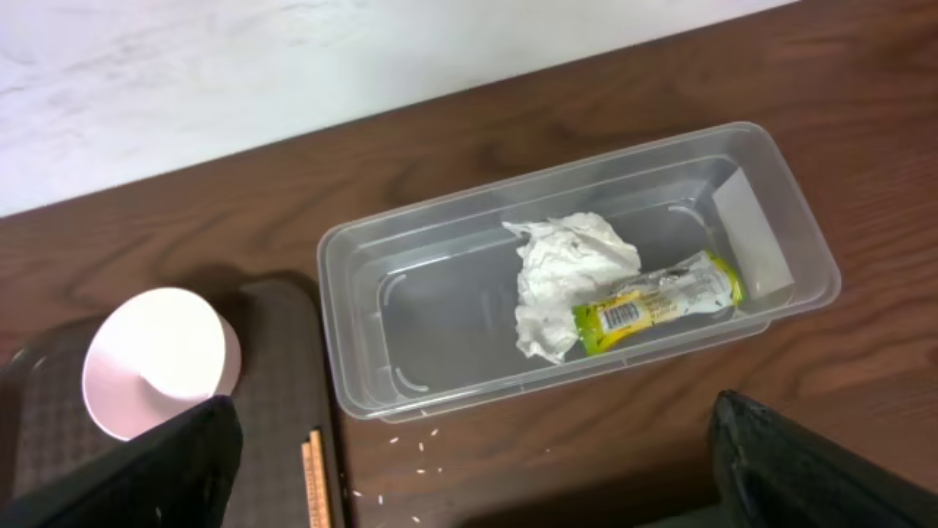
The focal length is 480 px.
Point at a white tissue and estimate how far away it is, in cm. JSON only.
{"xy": [578, 257], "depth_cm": 37.8}
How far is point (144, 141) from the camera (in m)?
0.439
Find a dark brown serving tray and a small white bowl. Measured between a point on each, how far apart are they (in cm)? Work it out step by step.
Dark brown serving tray: pixel (53, 440), depth ≈ 41.0 cm
Small white bowl: pixel (164, 351), depth ≈ 41.2 cm
Difference in the image plane ≈ 12.4 cm
Depth difference = 41.2 - 41.0 = 0.2 cm
Distance = √(difference in the image plane² + depth difference²) = √(12.4² + 0.2²) = 12.4 cm
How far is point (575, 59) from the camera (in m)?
0.474
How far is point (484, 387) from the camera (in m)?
0.342
